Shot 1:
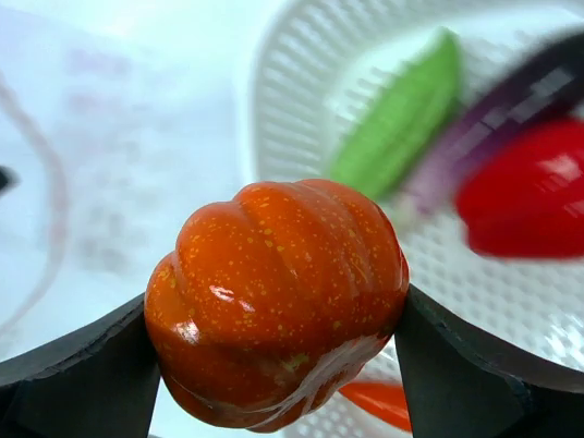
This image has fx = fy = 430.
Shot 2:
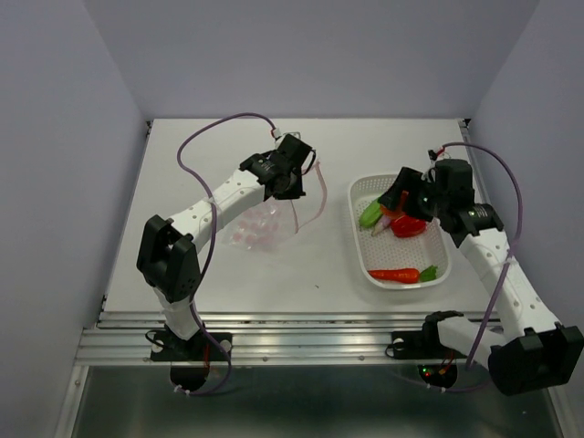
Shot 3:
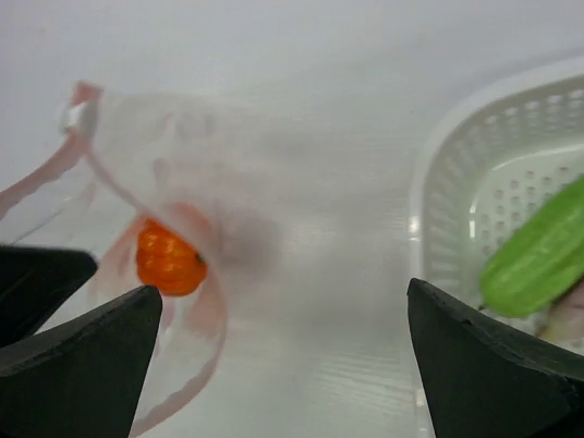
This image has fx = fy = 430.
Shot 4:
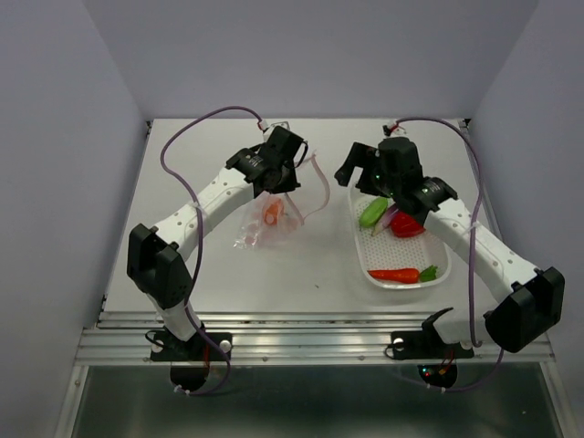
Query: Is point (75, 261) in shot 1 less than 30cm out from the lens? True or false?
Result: false
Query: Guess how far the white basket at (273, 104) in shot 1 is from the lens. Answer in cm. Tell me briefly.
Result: Looks like 27.6cm.
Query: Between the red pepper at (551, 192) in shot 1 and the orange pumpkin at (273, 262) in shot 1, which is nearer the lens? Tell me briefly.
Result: Should be the orange pumpkin.
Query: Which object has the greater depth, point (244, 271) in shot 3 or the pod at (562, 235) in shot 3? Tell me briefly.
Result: point (244, 271) in shot 3
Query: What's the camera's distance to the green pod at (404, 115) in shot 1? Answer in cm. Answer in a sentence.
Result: The depth is 26.5cm.
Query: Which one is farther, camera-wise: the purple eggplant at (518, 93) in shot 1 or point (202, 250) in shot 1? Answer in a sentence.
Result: That would be the purple eggplant at (518, 93) in shot 1.
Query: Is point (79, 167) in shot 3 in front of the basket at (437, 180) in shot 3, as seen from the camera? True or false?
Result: false
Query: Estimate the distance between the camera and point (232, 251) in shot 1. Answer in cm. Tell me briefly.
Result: Roughly 9.8cm.
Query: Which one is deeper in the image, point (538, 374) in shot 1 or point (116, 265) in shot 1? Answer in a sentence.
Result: It's point (116, 265) in shot 1.
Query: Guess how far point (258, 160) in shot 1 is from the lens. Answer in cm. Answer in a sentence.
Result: It's 26.9cm away.
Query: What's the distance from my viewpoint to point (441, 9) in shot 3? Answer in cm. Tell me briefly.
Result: 34.9cm.
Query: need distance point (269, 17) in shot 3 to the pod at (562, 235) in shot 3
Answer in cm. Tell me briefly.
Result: 32.6cm
